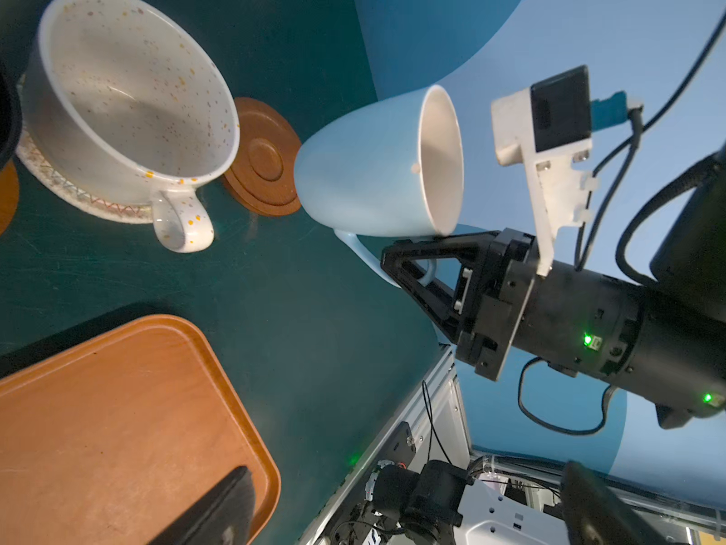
The fingertips would draw level with the light blue cup at pixel column 369, row 165 after a forward move of 13.6 centimetres.
The displacement from the fingertips to the smooth brown wooden coaster at pixel column 260, row 156 in the end-effector frame is 14.9 centimetres to the left, 6.9 centimetres up and 28.6 centimetres forward.
The Euclidean distance from the gripper fingertips to the cream-white speckled cup at pixel column 128, row 103 is 31.7 centimetres.
The grey-white woven round coaster at pixel column 71, row 193 is positioned to the gripper's left.
The alignment correction needed for the light blue cup at pixel column 369, row 165 in the gripper frame is 2.1 centimetres to the left and 7.2 centimetres up.
The axial distance from the jaws to the grey-white woven round coaster at pixel column 71, row 193 is 15.7 centimetres.
